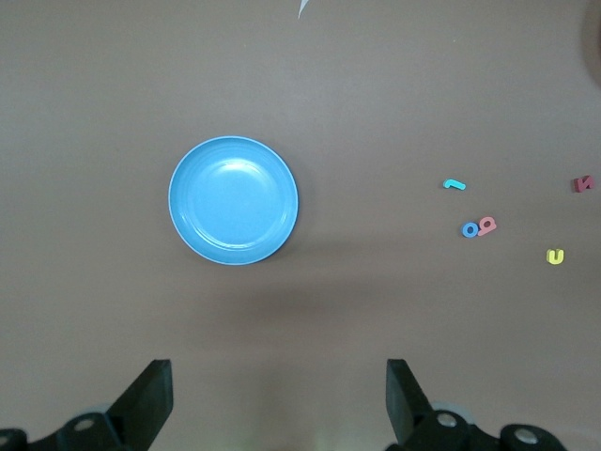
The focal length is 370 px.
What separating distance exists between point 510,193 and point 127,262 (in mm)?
631

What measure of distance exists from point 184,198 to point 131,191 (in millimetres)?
90

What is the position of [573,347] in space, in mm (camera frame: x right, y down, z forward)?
(467, 203, 624)

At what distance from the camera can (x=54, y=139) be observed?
22.09 inches

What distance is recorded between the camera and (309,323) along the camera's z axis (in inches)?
24.23

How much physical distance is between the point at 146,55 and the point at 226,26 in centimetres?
12.7

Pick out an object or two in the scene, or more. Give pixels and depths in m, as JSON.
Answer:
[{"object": "blue plate", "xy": [233, 201], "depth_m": 0.570}]

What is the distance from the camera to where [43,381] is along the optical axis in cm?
63.5

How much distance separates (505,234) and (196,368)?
0.567 metres

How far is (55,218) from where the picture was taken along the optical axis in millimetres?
583

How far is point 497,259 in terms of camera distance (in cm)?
59.6

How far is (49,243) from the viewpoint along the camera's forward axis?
0.591 metres

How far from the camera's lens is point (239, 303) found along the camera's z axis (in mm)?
609

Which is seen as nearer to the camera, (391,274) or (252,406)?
(391,274)

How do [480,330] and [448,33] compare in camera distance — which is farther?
[480,330]

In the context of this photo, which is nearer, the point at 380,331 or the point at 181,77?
the point at 181,77

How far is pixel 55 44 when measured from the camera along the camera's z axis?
536 millimetres

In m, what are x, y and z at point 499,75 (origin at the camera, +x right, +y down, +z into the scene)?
(0.296, -0.232, 0.544)
